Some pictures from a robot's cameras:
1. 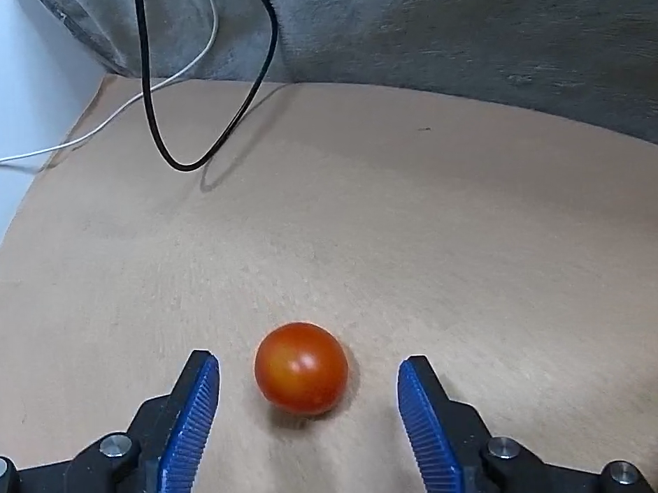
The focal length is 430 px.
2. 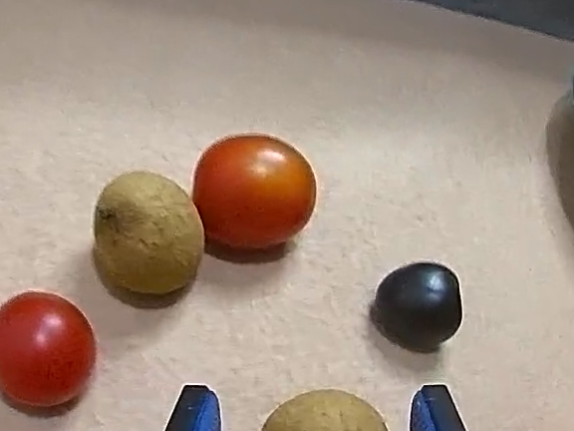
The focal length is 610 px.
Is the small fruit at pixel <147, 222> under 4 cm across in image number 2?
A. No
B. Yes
B
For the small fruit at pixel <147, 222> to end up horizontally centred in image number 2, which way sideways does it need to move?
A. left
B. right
B
